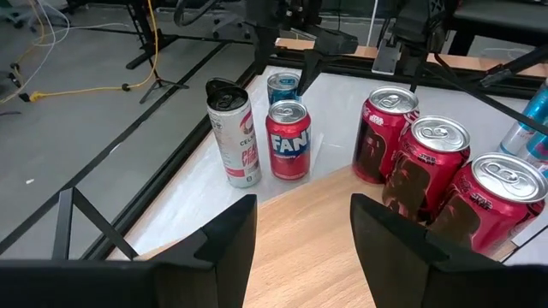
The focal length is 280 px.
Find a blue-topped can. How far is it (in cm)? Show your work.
Location: (282, 82)
Edge pixels: (267, 88), (296, 88)
Span in the image = 296 - 267 = 29 px
Actual span ≈ 4.4 cm
Depth = focal length × actual span / span in the image = 280 × 4.4 / 29 = 42.5 cm
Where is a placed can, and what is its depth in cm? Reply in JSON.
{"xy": [288, 118], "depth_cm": 37.9}
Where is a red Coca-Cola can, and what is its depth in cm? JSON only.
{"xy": [390, 105], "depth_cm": 31.3}
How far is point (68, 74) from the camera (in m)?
2.673
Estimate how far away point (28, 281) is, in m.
0.036
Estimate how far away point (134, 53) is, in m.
2.931
